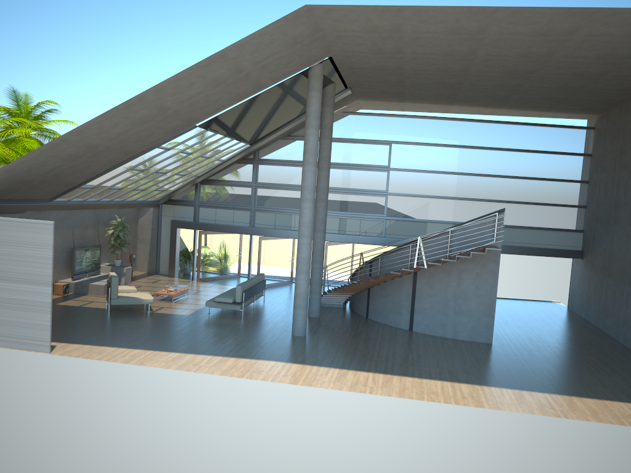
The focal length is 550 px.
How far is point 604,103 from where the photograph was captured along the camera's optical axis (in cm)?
1716

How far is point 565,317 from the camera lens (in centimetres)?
1891

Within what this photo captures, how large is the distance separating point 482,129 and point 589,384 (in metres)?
10.5

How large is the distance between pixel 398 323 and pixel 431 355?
2.63 m

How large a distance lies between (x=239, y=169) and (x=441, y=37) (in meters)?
11.0

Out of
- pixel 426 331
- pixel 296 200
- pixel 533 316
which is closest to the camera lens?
pixel 426 331

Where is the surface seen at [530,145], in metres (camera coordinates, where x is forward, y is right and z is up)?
(19.68, 7.76, 3.27)

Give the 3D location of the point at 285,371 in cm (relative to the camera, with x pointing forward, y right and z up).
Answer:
(1125, -62, -278)

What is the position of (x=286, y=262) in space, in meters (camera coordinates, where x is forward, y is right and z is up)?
(21.73, -1.16, -1.02)

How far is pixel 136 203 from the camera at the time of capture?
19.8 meters

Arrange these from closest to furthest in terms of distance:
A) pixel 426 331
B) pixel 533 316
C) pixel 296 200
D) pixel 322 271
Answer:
1. pixel 426 331
2. pixel 322 271
3. pixel 533 316
4. pixel 296 200

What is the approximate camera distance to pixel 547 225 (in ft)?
65.3

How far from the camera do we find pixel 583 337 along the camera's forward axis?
16114 mm

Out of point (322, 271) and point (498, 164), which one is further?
point (498, 164)

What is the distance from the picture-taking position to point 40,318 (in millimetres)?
11383

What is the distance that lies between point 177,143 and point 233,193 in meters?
6.12

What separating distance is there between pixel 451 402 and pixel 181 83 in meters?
8.16

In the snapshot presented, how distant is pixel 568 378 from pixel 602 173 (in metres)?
9.20

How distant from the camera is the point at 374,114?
1964 centimetres

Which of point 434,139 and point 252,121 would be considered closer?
point 252,121

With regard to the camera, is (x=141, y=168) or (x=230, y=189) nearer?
(x=141, y=168)

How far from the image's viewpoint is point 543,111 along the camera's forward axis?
1939 centimetres

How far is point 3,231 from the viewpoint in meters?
11.4
